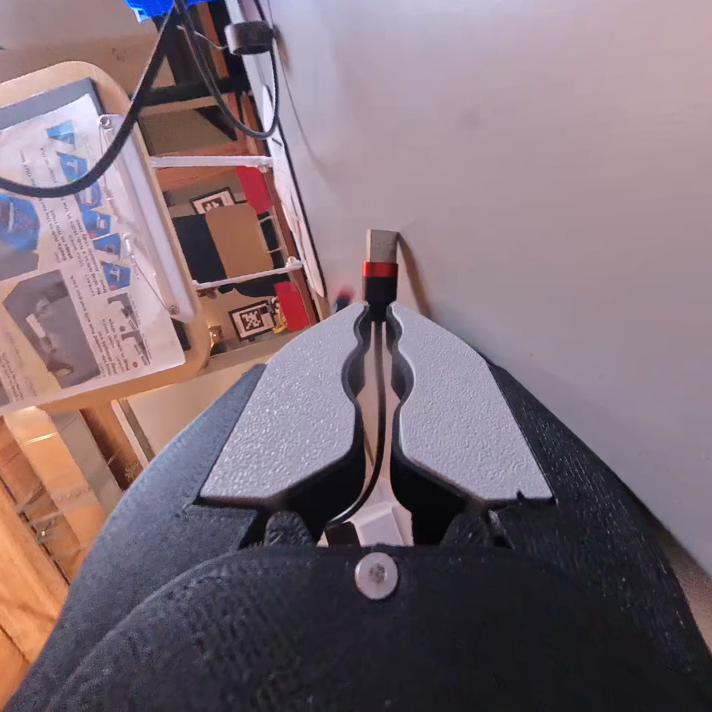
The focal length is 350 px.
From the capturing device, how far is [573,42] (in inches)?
1.82

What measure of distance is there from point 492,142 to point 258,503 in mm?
84

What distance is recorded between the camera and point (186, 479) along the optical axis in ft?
0.23

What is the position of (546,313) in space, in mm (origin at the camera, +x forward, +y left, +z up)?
(71, -40, 9)

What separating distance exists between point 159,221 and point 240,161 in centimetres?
14.0

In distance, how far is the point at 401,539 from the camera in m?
0.23

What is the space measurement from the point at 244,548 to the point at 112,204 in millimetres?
432

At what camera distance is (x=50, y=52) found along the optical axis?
3572mm

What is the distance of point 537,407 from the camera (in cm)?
8.1

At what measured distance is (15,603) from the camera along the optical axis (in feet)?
9.46

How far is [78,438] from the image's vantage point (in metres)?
3.11

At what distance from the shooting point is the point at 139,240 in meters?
0.38

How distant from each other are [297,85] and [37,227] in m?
0.35

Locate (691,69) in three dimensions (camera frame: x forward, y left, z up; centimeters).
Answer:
(3.5, -3.8, 3.2)

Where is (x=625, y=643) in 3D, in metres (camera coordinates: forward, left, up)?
(0.044, -0.034, -0.035)

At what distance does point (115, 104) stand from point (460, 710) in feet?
1.64

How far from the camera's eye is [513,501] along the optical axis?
64 millimetres

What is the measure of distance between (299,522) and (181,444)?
0.03 meters
